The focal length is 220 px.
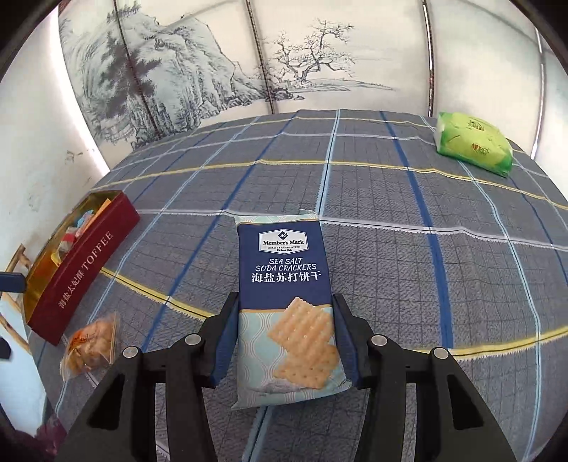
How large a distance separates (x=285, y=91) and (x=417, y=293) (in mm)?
663

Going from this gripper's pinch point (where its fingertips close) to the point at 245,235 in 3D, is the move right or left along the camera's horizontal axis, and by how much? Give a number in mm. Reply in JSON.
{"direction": "left", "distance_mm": 26}

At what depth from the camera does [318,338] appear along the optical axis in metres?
0.102

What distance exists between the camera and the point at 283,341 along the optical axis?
3.96 inches

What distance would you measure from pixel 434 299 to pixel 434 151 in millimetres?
262

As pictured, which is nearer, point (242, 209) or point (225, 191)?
point (242, 209)

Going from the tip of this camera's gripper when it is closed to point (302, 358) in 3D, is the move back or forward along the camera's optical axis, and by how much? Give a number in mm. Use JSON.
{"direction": "back", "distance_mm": 33}

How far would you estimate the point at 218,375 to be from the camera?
0.223ft

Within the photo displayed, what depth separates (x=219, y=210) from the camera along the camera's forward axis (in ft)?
0.771

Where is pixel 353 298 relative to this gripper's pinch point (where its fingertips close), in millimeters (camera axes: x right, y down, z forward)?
(44, 2, 9)

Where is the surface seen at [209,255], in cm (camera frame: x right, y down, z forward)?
(-6.8, 1.3, 18.9)

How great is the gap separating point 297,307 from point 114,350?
0.552 ft

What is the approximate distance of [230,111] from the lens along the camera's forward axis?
636mm

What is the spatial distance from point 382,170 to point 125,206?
0.336m

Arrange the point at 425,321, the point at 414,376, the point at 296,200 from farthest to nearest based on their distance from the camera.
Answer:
the point at 296,200, the point at 425,321, the point at 414,376

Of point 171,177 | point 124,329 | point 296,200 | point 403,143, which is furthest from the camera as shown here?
point 171,177

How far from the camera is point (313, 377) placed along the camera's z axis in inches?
3.54

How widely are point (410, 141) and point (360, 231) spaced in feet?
0.786

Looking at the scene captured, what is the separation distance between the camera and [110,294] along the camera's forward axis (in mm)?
176

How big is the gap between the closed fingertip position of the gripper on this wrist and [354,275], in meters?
0.054

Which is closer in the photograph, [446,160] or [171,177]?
[446,160]

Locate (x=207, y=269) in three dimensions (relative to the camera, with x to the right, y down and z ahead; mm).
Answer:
(-66, 24, 178)

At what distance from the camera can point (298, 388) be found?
0.087 meters

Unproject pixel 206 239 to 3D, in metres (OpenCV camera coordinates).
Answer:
(-0.077, -0.002, 0.205)

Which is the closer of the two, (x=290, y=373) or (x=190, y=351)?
(x=190, y=351)

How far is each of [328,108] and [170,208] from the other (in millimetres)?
543

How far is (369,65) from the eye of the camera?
1.395 ft
